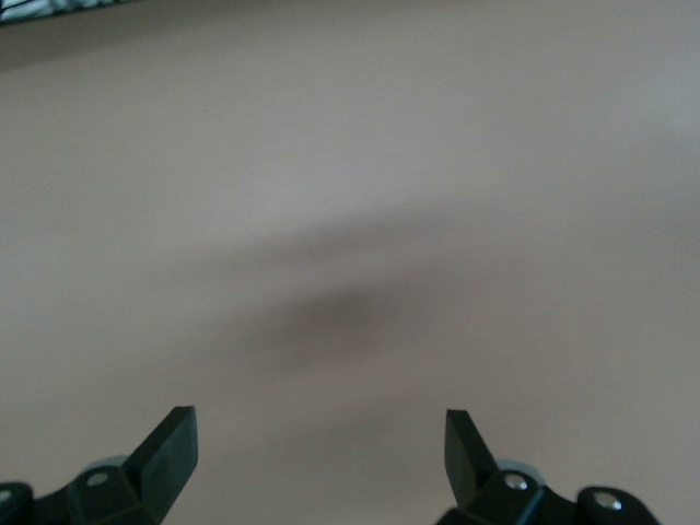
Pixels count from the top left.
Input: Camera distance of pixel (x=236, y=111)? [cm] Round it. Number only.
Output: 43
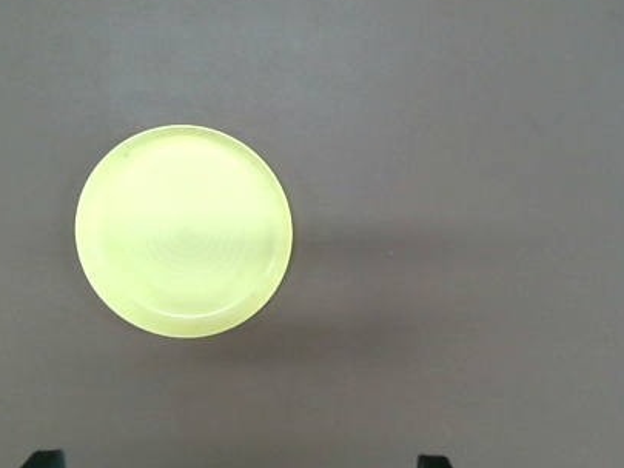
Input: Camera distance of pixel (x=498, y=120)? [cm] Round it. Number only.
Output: 54
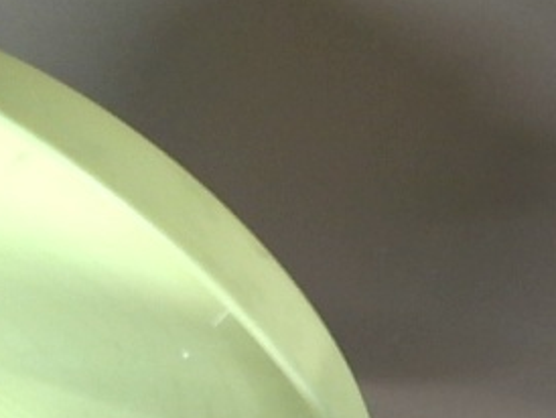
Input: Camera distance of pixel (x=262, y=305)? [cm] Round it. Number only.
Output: 13
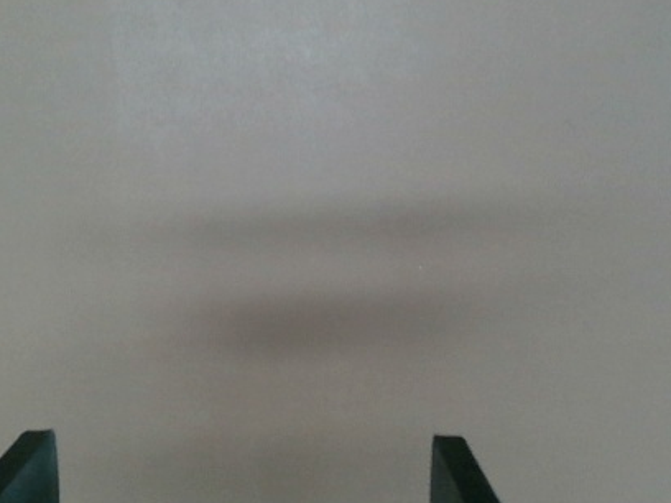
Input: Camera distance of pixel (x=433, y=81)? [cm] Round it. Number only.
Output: 52
